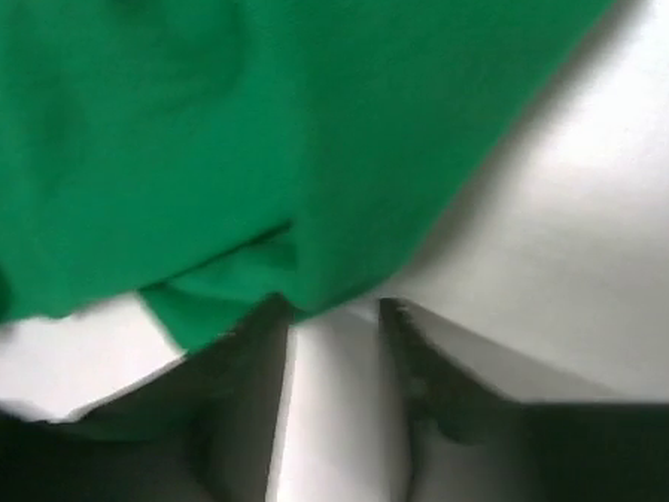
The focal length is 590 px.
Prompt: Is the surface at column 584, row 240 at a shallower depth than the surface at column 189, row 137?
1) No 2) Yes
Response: 2

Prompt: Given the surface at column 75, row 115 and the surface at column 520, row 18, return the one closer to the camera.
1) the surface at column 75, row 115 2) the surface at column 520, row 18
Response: 2

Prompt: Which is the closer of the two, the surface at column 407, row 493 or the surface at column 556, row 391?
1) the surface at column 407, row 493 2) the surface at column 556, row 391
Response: 1

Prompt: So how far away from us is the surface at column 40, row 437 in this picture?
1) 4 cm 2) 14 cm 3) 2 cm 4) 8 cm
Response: 1

